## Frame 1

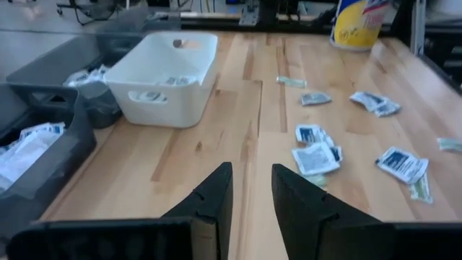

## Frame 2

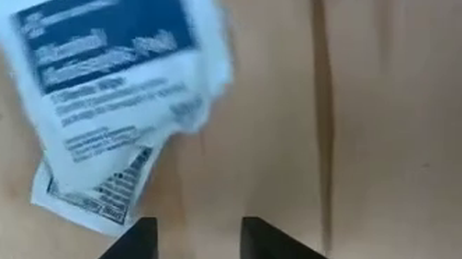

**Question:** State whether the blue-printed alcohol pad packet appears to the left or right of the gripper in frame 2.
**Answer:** left

